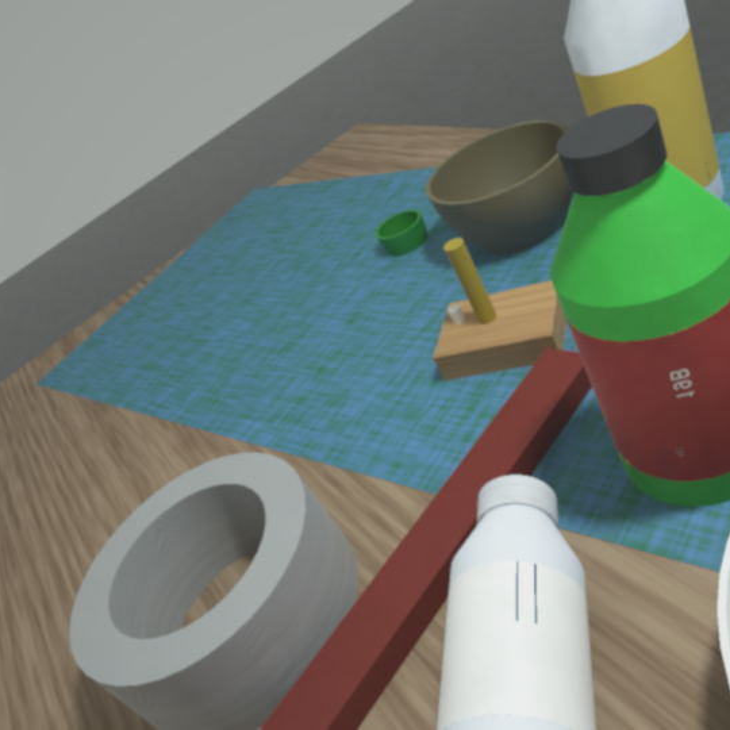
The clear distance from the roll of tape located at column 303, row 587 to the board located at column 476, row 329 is 10.0 centimeters.
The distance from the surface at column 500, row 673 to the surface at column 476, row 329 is 21.4 centimeters.
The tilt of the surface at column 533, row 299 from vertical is 90 degrees.
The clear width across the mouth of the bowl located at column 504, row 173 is 8.8 centimeters.
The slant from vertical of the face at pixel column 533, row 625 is 58 degrees.
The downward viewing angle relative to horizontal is 32 degrees.
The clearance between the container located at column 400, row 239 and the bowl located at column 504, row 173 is 3.5 centimeters.
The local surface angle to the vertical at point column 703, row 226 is 32 degrees.
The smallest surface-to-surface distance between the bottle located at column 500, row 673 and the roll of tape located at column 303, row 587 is 5.8 centimeters.
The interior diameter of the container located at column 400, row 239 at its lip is 3.2 centimeters.
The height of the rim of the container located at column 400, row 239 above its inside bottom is 1.3 centimeters.
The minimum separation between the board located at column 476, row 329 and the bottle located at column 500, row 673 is 10.6 centimeters.
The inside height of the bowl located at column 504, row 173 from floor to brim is 4.9 centimeters.
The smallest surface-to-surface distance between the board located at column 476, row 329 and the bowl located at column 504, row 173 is 5.1 centimeters.
